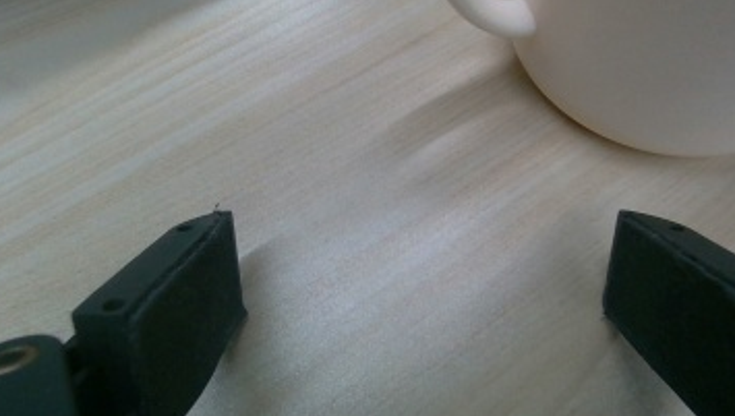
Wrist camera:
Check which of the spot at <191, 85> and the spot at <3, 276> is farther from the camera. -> The spot at <191, 85>
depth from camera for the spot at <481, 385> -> ~9.6 centimetres
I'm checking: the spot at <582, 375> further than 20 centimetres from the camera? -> No
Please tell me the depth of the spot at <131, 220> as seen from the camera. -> ~11.2 centimetres
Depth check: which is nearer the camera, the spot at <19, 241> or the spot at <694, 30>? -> The spot at <694, 30>
